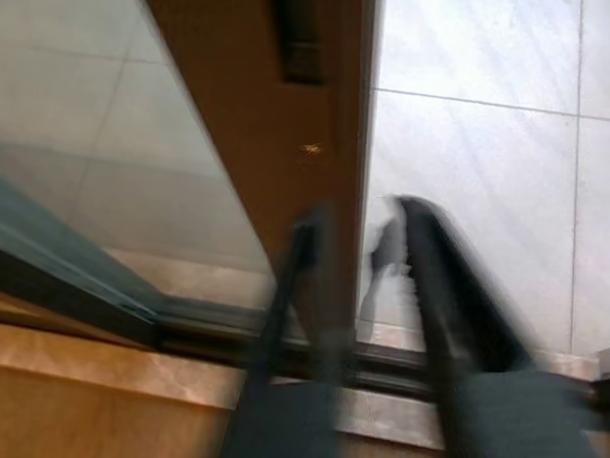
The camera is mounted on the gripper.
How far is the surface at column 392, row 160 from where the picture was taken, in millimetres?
1357 mm.
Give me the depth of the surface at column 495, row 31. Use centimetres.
144.9 cm.
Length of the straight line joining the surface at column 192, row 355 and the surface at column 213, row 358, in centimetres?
5.5 cm.
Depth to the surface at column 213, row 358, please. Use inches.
48.1 in.
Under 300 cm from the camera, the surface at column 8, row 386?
Yes.
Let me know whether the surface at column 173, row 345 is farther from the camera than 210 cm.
No.
